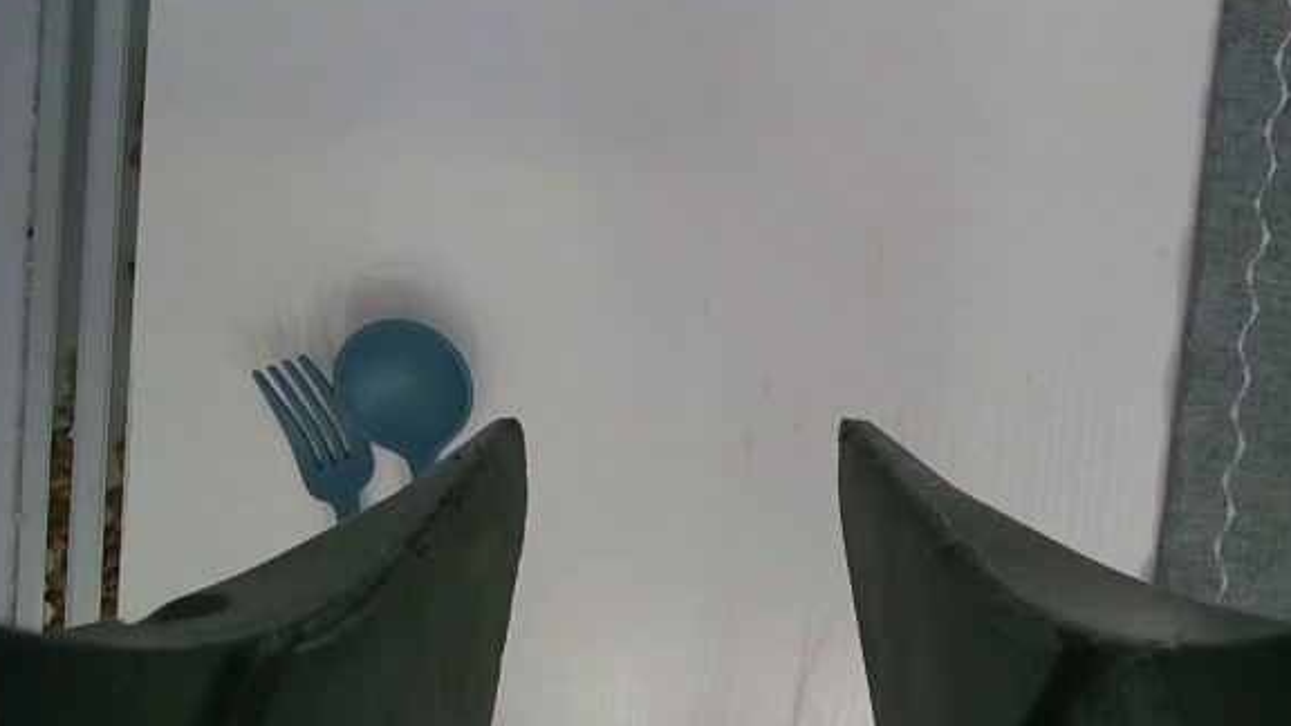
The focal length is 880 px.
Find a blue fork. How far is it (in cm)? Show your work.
Pixel: (330, 447)
Edge pixels: (292, 448), (350, 420)
Span in the image = sqrt((350 - 292)**2 + (448 - 420)**2) = 64 px
Actual span ~ 2.1 cm
Depth = focal length * actual span / span in the image = 880 * 2.1 / 64 = 28.9 cm
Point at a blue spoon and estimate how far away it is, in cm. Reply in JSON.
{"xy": [400, 377], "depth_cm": 26.2}
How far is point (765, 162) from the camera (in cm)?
27.8
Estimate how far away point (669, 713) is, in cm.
28.7
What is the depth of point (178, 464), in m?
0.278
